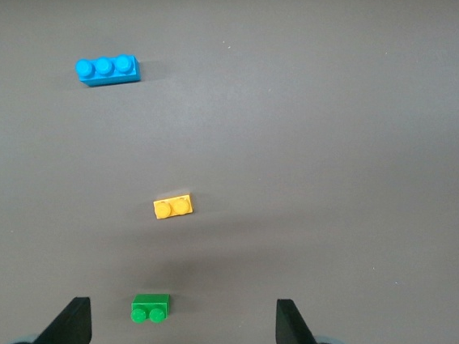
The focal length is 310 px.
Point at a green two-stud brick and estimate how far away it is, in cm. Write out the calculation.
Position in the image: (152, 307)
Endpoints: (132, 308), (168, 308)
Apparent size = 168 - 132 = 36 px
Real size ≈ 6.5 cm
Distance = focal length · real size / apparent size = 310 · 6.5 / 36 = 56.0 cm
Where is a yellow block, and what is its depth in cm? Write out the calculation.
Position in the image: (178, 205)
Endpoints: (154, 210), (191, 203)
Apparent size = √((191 - 154)² + (210 - 203)²) = 38 px
Real size ≈ 6.3 cm
Distance = focal length · real size / apparent size = 310 · 6.3 / 38 = 51.4 cm
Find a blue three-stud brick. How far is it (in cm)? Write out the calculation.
Position in the image: (104, 70)
Endpoints: (77, 73), (138, 66)
Apparent size = √((138 - 77)² + (73 - 66)²) = 61 px
Real size ≈ 9.7 cm
Distance = focal length · real size / apparent size = 310 · 9.7 / 61 = 49.3 cm
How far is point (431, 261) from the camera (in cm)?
58.9
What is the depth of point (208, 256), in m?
0.586
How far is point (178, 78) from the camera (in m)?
0.547
